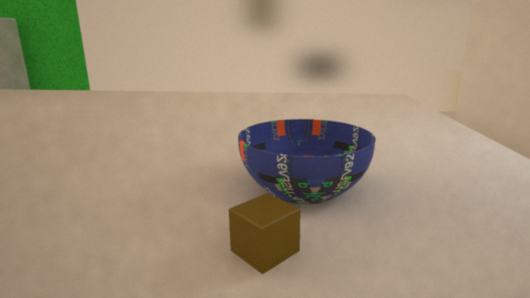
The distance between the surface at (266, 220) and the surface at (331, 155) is 7.8 in.
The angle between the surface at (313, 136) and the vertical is 16°.
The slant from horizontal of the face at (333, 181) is 69°.
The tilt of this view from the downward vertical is 72°.
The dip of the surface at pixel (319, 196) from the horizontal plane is 49°.
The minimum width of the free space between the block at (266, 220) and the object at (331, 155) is 1.0 in.
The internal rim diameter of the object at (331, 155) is 5.7 in.
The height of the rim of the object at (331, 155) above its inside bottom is 2.5 in.
